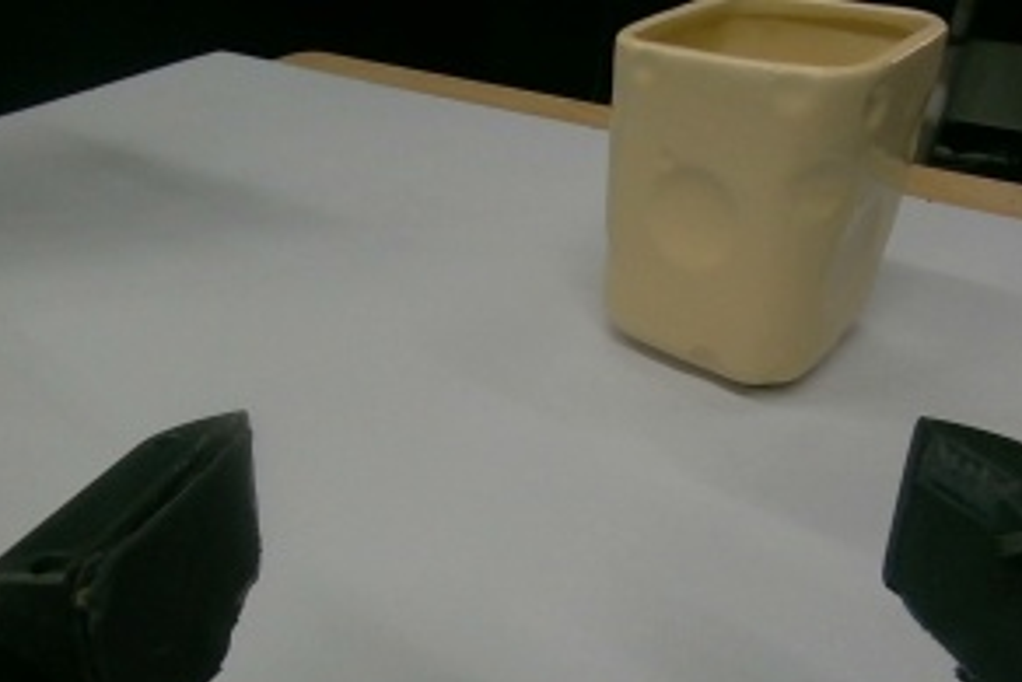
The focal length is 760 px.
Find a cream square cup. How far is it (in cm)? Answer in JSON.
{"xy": [761, 187], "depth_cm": 22.0}
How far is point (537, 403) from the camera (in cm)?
27.3
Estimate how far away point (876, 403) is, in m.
0.26
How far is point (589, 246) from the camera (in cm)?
36.2
